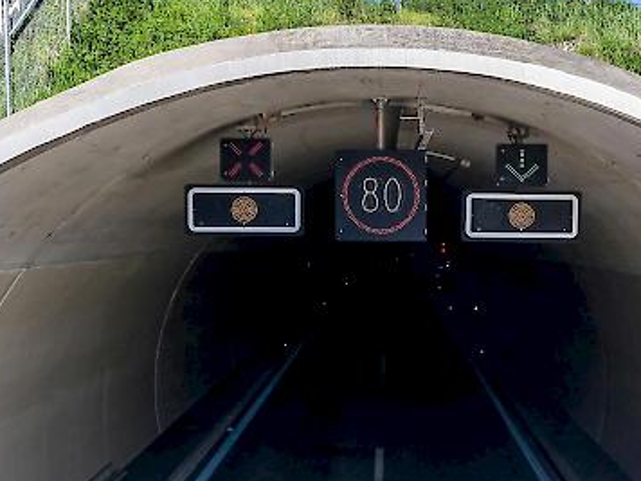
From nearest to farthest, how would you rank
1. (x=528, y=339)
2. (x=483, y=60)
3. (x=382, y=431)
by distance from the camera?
(x=483, y=60)
(x=382, y=431)
(x=528, y=339)

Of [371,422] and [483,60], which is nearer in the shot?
[483,60]

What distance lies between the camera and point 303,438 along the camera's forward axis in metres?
16.0

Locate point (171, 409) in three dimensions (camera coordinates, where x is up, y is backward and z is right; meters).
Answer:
(-2.58, -16.08, -2.26)

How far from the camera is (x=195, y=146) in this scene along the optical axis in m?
8.86

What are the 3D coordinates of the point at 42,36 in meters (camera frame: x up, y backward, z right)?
(4.08, -21.22, -5.56)

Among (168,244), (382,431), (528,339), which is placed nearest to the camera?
(168,244)

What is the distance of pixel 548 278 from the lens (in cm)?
1828

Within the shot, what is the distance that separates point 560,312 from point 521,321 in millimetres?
4458

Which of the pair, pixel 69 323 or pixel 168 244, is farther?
pixel 168 244

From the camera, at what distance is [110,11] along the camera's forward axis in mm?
24289

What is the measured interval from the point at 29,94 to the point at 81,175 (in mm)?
11754

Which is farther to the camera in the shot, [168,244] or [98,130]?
[168,244]

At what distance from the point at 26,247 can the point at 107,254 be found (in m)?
2.44

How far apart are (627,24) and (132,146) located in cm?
1811

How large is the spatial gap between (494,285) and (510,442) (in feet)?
34.6

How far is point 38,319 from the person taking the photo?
9.32 metres

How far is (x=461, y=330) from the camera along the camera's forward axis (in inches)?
1273

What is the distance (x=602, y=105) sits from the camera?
18.7ft

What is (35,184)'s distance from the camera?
6.93 meters

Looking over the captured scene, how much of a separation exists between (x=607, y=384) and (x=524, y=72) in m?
9.18

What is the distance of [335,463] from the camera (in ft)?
47.2

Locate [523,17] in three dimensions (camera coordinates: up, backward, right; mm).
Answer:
(5218, -23937, 4727)
